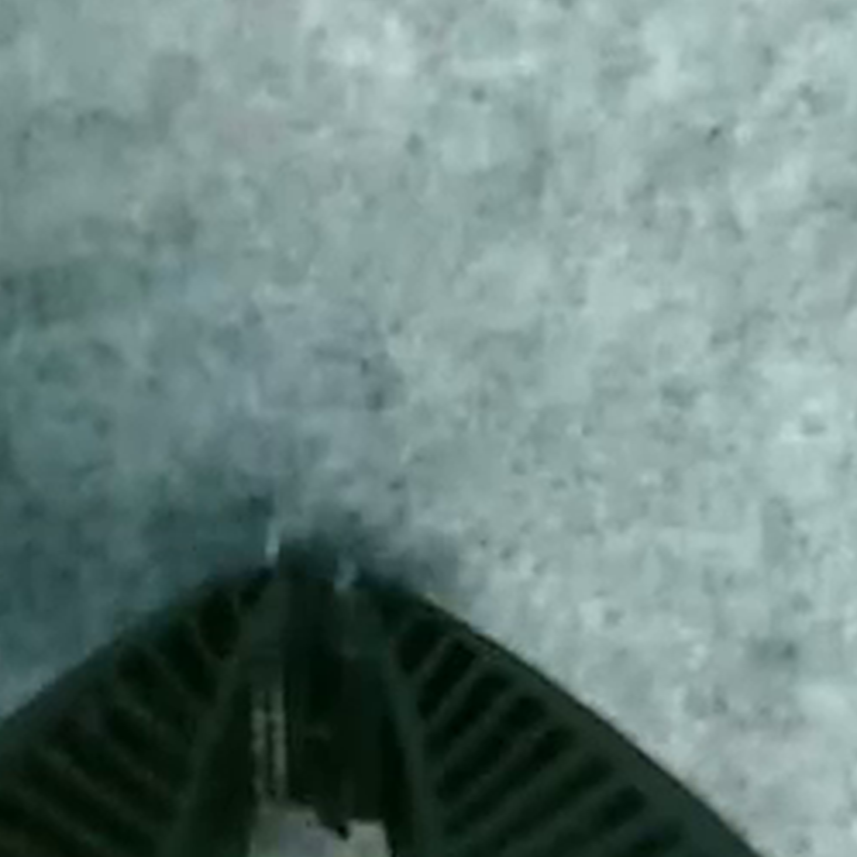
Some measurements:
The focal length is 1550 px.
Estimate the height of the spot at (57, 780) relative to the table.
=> Its height is 2.2 cm.
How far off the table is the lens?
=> It's 11.4 cm up.
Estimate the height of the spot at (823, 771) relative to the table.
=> Its height is 0.0 cm.
